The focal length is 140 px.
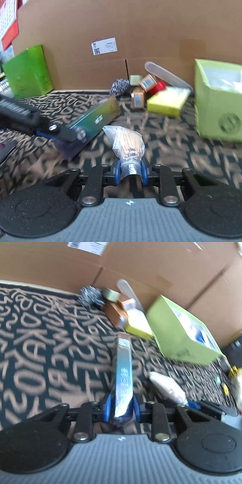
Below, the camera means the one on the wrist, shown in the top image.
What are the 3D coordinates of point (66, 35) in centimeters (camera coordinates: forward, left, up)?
(36.8, 18.4, 28.3)

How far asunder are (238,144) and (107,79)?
0.379 m

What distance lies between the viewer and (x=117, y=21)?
29.1 cm

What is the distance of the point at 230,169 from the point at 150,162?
113 mm

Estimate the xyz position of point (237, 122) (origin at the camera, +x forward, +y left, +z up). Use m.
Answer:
(0.151, -0.171, 0.000)

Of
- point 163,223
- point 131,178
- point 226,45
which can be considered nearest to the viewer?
point 163,223

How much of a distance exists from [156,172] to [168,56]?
302 mm

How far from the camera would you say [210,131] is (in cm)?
18.2

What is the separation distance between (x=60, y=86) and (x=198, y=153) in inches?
20.94

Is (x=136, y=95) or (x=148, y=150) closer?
(x=148, y=150)

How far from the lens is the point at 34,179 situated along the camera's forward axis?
0.550ft

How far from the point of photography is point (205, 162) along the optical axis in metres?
0.152

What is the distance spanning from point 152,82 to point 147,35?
130mm

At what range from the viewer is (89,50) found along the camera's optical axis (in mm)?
374

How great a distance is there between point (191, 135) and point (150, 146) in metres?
0.071

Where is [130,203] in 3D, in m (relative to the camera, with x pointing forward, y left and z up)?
(0.054, -0.004, -0.037)

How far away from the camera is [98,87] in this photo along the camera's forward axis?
442mm

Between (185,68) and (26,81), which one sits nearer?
(185,68)

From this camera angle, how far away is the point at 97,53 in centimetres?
37.0

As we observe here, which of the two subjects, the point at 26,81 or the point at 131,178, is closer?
the point at 131,178

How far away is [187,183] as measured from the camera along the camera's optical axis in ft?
0.233

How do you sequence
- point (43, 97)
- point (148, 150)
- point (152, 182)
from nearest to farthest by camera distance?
point (152, 182)
point (148, 150)
point (43, 97)

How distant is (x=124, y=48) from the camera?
33.3 centimetres
